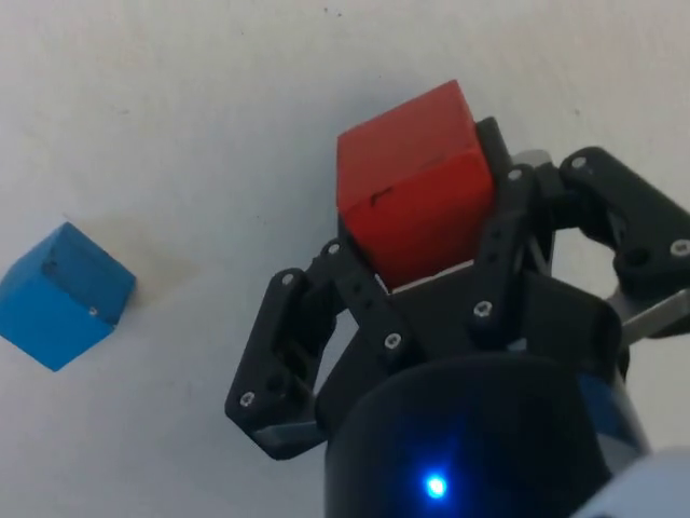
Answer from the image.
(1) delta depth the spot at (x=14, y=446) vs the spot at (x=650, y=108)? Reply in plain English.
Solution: Behind the spot at (x=650, y=108), at a greater camera distance, sits the spot at (x=14, y=446), by 0.128 meters.
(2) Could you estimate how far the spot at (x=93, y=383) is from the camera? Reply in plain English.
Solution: The scene depth at the spot at (x=93, y=383) is 0.436 meters.
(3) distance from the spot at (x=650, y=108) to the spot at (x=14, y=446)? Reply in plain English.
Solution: The 3D distance between the spot at (x=650, y=108) and the spot at (x=14, y=446) comes to 0.460 meters.
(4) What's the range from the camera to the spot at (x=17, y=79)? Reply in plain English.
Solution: In camera coordinates, the spot at (x=17, y=79) has a depth of 0.320 meters.
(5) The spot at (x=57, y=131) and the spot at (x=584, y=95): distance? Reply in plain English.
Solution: The distance separating the spot at (x=57, y=131) and the spot at (x=584, y=95) is roughly 0.268 meters.
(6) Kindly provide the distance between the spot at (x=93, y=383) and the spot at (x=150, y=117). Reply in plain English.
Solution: As the crow flies, the spot at (x=93, y=383) to the spot at (x=150, y=117) is 0.196 meters.
